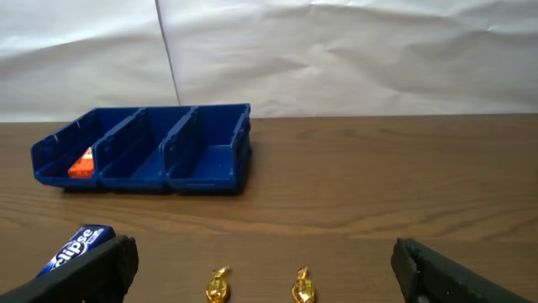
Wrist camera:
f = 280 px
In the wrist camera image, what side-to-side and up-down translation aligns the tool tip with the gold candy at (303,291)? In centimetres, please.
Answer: 3.2 right; 15.8 down
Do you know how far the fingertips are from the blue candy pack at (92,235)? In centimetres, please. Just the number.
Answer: 28.7
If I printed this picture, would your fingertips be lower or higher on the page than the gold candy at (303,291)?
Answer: higher
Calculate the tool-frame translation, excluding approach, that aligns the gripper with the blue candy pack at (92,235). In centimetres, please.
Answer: 19.7 left; 14.9 down
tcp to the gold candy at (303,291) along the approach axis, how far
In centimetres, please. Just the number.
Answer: 9.1
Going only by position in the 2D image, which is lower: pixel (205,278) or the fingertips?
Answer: pixel (205,278)
